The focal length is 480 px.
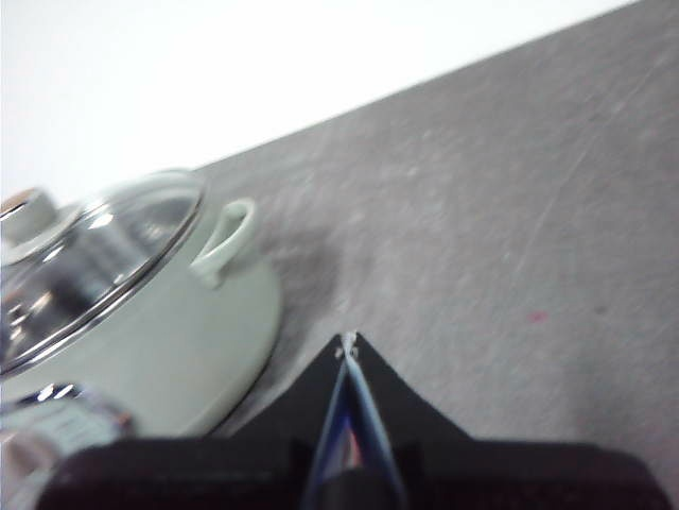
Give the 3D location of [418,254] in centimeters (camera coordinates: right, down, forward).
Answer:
(6.2, 0.1, 42.0)

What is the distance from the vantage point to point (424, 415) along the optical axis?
0.087 metres

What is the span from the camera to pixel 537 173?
435mm

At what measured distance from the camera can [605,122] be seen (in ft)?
1.479

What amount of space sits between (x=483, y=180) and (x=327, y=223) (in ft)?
0.563

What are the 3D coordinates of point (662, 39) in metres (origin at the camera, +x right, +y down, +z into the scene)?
(0.345, -0.234, 0.523)

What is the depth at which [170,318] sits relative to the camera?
11.90 inches

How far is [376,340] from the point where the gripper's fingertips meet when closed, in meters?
0.233

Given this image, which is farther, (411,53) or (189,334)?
(411,53)

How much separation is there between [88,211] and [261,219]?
0.835 feet

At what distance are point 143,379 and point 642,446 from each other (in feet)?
0.913

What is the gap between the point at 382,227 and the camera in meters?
0.476

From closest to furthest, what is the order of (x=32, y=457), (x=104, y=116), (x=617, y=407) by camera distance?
(x=617, y=407), (x=32, y=457), (x=104, y=116)

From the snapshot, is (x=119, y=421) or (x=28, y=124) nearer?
(x=119, y=421)

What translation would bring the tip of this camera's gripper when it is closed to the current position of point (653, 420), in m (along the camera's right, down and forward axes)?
(0.153, 0.058, 0.107)

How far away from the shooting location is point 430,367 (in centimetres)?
32.3

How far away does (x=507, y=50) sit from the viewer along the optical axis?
68.9 cm

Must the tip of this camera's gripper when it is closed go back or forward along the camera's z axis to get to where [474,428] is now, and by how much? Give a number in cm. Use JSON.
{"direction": "forward", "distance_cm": 14.3}

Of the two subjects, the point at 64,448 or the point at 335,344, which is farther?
the point at 64,448

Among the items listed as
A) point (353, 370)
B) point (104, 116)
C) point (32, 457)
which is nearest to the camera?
point (353, 370)

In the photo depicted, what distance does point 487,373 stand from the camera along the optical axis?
30.1cm

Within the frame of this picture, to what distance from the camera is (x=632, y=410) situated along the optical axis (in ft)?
0.814

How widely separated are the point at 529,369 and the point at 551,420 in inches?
1.38

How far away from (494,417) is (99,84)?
0.838 meters

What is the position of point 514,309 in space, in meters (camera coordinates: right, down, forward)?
(0.114, 0.039, 0.330)

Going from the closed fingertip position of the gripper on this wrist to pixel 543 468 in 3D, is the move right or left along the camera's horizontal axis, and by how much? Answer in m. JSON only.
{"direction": "right", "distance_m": 0.022}

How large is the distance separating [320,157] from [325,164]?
0.026 metres
